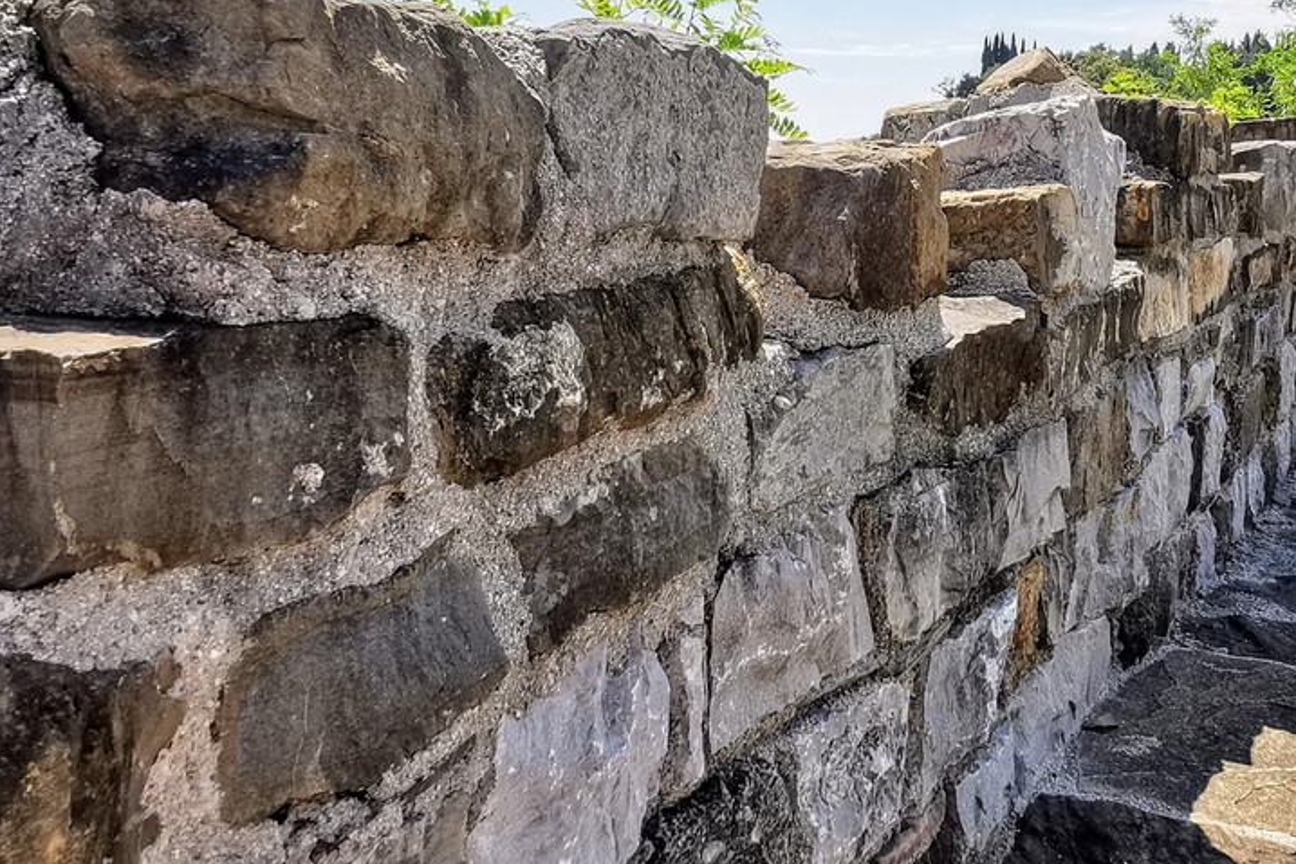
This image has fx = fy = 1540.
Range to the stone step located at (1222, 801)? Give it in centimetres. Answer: 184.1 centimetres
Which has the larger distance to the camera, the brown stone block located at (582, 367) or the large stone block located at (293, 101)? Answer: the brown stone block
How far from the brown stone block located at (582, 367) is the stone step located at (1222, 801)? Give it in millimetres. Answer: 1089 millimetres
